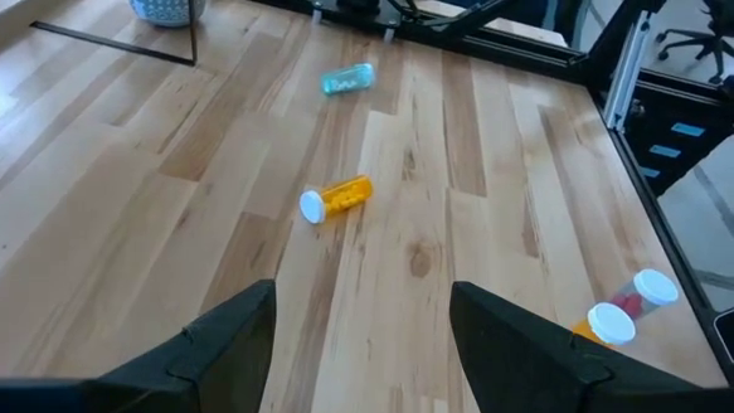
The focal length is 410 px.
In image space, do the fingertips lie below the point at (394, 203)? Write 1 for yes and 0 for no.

1.

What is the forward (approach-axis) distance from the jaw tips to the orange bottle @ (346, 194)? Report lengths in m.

0.246m.

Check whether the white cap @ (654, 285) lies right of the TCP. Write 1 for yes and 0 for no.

1

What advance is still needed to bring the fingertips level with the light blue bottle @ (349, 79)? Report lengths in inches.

16.3in.

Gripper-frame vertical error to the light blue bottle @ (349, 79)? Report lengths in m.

Up by 0.058m.

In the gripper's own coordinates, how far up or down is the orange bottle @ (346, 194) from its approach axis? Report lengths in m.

Down by 0.037m.

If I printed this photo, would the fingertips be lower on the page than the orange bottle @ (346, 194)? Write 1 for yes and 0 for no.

1.

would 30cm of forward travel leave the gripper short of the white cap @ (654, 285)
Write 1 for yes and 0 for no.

0

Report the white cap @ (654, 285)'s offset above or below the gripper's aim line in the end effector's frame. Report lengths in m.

Down by 0.078m.

